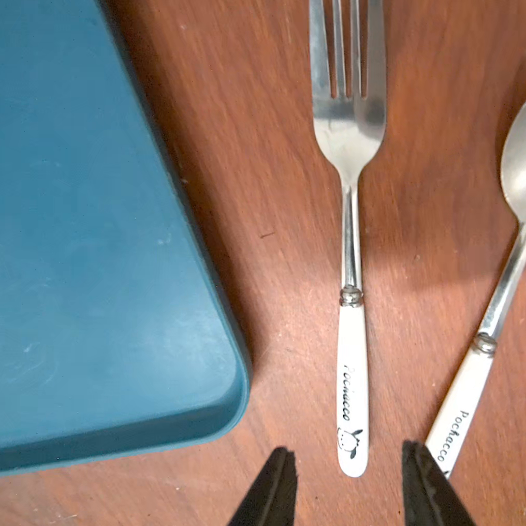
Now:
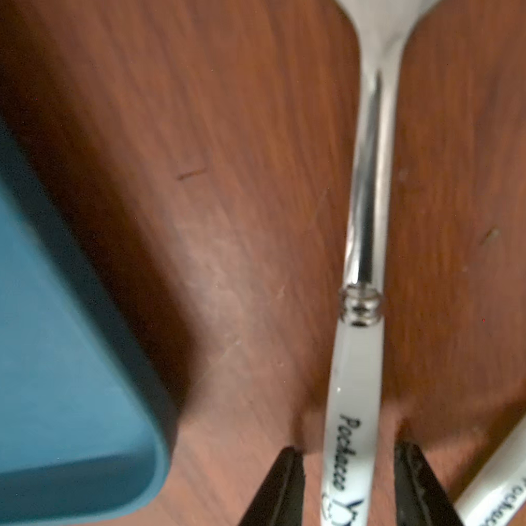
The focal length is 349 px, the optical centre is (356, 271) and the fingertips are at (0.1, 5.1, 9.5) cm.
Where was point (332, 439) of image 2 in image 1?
[340, 382]
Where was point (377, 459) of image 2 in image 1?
[370, 397]
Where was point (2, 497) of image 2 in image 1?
[142, 435]
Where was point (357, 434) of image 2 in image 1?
[355, 378]
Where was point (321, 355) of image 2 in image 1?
[333, 329]
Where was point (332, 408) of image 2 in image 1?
[339, 360]
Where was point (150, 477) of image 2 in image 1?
[234, 411]
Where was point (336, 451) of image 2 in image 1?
[343, 391]
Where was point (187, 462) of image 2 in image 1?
[252, 414]
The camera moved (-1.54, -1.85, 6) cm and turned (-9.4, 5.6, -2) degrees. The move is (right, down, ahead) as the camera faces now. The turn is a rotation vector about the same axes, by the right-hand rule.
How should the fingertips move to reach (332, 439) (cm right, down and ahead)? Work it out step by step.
Match in image 1: (340, 382)
Lens distortion: small
With the camera's turn undone = (340, 382) rotated by (9.4, -5.6, 2) degrees = (304, 321)
Shift in y = 321 - 439 = -118 px
Pixels from centre = 321 - 271 = 50 px
Depth = (focal length * move down - pixels from centre * move ahead) / shift = (349 * (-1.85) - 50 * 6) / (-118) = (-645.65 - 300) / (-118) = -945.65 / (-118) = 8.0 cm
Right of the camera ≈ -0.5 cm
Down from the camera ≈ 3.6 cm
Offset = (right, down, depth) - fingertips = (-0.5, 3.6, 8.0) - (0.1, 5.1, 9.5) = (-0.6, -1.5, -1.5) cm
Between the fingers? no
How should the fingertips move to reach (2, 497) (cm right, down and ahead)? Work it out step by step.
Match in image 1: (142, 435)
Lens distortion: small
With the camera's turn undone = (142, 435) rotated by (9.4, -5.6, 2) degrees = (102, 370)
Shift in y = 370 - 497 = -127 px
Pixels from centre = 370 - 271 = 99 px
Depth = (focal length * move down - pixels from centre * move ahead) / shift = (349 * (-1.85) - 99 * 6) / (-127) = (-645.65 - 594) / (-127) = -1239.65 / (-127) = 9.8 cm
Right of the camera ≈ -9.9 cm
Down from the camera ≈ 5.9 cm
Offset = (right, down, depth) - fingertips = (-9.9, 5.9, 9.8) - (0.1, 5.1, 9.5) = (-10.0, 0.8, 0.3) cm
Between the fingers? no
